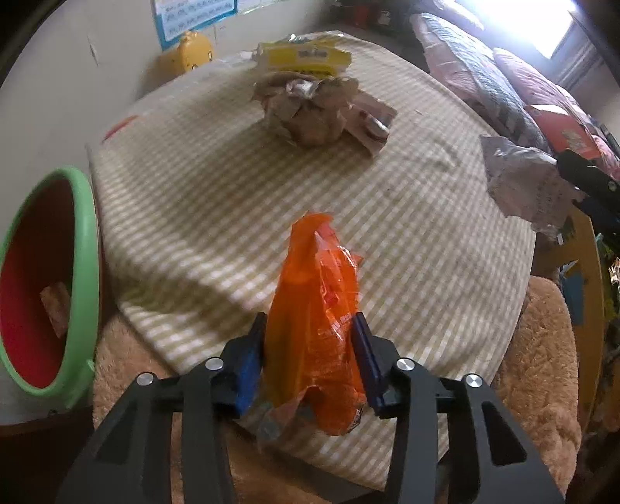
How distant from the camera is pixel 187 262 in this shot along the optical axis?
14.7 centimetres

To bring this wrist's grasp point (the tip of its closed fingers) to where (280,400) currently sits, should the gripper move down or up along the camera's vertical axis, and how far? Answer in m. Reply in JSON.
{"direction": "down", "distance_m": 0.029}

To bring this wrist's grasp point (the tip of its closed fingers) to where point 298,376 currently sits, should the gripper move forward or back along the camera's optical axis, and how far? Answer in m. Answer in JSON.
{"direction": "back", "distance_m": 0.037}

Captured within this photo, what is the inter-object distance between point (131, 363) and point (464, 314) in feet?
0.867

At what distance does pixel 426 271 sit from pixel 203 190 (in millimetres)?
199

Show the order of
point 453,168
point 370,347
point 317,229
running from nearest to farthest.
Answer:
point 370,347 → point 317,229 → point 453,168

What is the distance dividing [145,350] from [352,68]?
421mm

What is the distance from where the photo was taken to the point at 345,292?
110 mm

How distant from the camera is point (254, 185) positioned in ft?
0.606

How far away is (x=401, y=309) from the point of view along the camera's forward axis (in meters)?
0.172

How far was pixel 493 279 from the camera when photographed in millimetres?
194

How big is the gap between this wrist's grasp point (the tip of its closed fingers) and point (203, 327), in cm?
7.4

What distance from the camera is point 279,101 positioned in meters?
0.153

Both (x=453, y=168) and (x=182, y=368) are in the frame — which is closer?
(x=182, y=368)

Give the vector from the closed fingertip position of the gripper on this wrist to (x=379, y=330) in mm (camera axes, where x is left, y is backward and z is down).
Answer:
(-51, -34, 17)

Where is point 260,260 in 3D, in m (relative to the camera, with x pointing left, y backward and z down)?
(0.036, -0.167, 0.000)

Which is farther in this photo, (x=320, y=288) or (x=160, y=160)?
(x=160, y=160)

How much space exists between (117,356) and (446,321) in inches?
10.00

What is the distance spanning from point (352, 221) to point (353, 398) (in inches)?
5.25

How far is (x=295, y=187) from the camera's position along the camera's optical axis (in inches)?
7.47

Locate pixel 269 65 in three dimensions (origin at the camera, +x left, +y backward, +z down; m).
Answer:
(0.046, -0.199, -0.221)

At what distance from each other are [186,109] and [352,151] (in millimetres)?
195

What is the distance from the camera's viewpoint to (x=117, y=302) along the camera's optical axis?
0.142 m

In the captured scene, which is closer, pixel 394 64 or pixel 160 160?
pixel 160 160

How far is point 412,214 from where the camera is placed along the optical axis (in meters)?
0.200

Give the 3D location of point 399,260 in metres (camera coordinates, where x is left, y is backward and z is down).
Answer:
(-0.072, -0.184, 0.000)

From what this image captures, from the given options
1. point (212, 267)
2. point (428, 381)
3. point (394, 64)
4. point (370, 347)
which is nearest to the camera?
point (428, 381)
